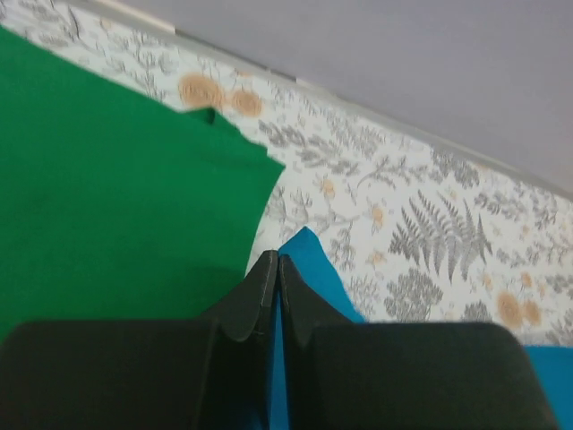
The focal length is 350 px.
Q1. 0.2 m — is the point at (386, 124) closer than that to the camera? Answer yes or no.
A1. No

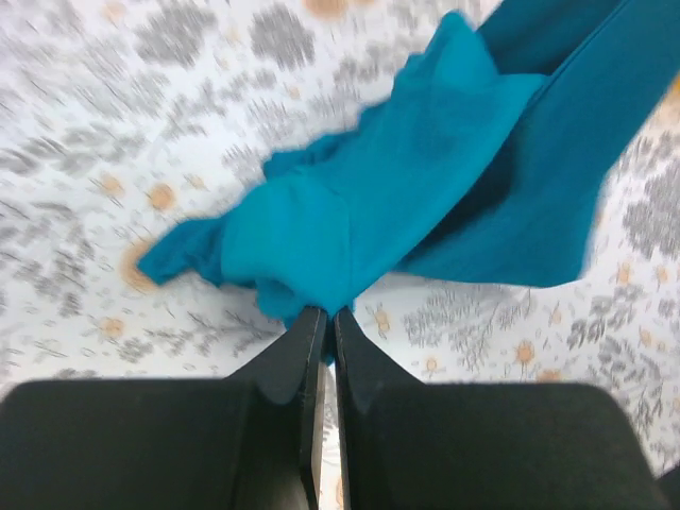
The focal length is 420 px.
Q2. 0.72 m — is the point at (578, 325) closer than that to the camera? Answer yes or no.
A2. Yes

